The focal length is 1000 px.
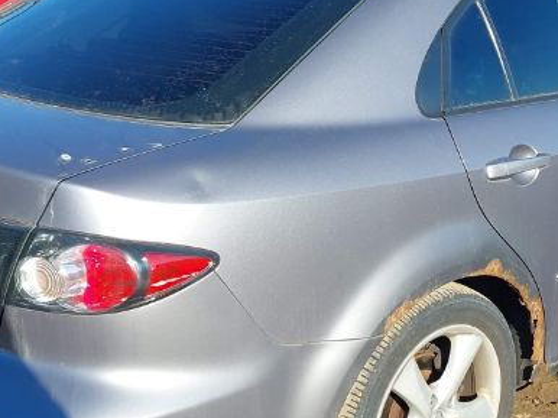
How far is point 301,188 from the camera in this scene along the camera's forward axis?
2246 millimetres

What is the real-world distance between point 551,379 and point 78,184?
2228 mm

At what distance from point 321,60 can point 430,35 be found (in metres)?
0.35

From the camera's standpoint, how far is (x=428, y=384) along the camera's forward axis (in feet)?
8.97

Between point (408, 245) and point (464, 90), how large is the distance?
0.52 meters

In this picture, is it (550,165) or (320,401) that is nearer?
(320,401)

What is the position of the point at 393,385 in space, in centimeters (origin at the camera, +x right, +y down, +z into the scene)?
(29, 45, 253)

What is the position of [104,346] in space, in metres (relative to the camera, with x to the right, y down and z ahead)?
(-0.36, 0.28, 2.08)

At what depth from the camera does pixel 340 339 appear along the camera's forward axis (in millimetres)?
2307

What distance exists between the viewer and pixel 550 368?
304 centimetres

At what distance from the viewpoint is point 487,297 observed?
2798 mm

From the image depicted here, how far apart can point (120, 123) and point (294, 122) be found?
0.40m

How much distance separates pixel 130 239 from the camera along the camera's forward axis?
2056mm

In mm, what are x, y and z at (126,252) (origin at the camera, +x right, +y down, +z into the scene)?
(-310, 88, 2056)

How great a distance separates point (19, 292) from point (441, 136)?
3.66 ft

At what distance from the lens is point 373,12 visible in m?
2.60

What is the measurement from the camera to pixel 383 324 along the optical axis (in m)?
2.38

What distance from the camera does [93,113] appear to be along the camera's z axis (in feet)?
7.95

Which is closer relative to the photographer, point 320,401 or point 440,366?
point 320,401

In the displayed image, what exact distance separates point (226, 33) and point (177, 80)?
0.75 ft

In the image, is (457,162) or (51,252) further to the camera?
(457,162)
